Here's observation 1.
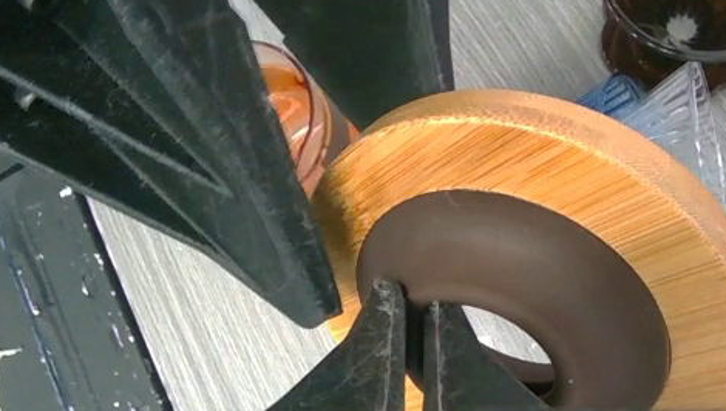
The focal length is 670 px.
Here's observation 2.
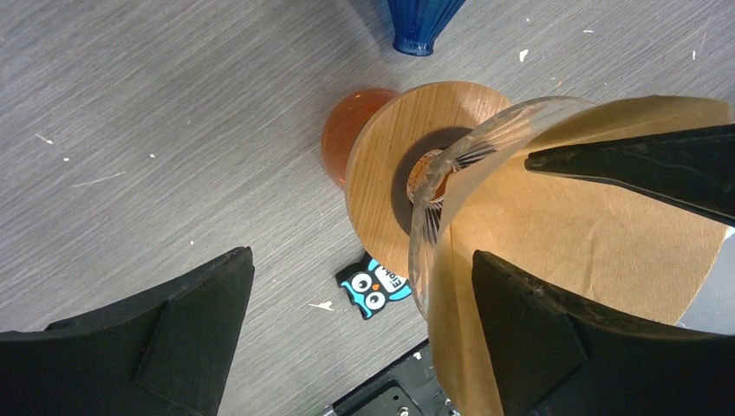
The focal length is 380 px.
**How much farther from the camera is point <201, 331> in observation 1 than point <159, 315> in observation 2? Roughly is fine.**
35 cm.

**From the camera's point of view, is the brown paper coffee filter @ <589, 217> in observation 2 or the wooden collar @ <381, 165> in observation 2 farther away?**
The wooden collar.

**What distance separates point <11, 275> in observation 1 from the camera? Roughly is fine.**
Approx. 48 cm.

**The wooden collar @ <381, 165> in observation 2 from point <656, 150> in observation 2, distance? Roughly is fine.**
Approx. 10 cm.

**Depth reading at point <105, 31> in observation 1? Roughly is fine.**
Approx. 12 cm.

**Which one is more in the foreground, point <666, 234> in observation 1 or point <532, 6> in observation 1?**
Point <666, 234> in observation 1.

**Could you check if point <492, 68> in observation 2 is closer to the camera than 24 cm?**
No.

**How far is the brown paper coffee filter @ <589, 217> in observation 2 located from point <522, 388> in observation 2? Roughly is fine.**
Approx. 8 cm.

